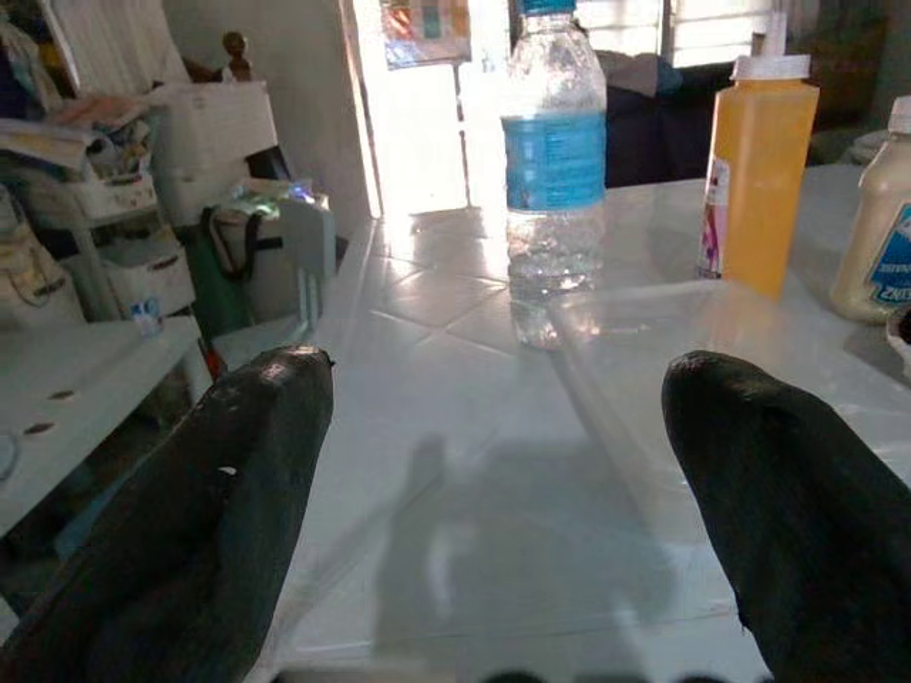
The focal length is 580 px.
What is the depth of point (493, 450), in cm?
28.4
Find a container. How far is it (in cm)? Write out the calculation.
Position in the image: (763, 114)
Edge pixels: (712, 144), (804, 161)
Span in the image = √((804 − 712)² + (161 − 144)²) = 94 px
Actual span ≈ 5.2 cm
Distance = focal length × actual span / span in the image = 580 × 5.2 / 94 = 32.1 cm
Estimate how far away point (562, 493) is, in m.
0.252
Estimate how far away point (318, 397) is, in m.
0.095
